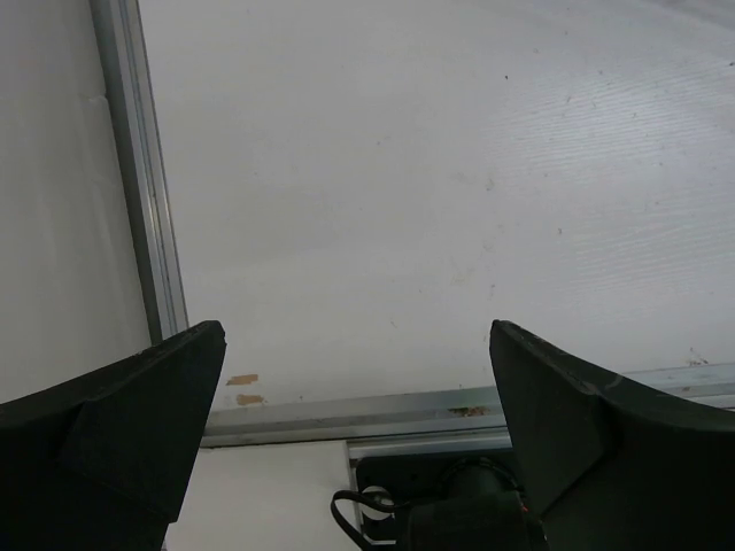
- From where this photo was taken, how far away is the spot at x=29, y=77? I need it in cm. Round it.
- Its depth is about 38 cm.
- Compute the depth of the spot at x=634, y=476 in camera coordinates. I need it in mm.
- It's 69 mm away.
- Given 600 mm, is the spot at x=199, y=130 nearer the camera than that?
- yes
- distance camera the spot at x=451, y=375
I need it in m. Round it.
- It's about 0.36 m away.
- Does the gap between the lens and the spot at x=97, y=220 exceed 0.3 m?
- yes
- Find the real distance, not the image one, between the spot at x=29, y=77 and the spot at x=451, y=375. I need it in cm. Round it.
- roughly 43 cm
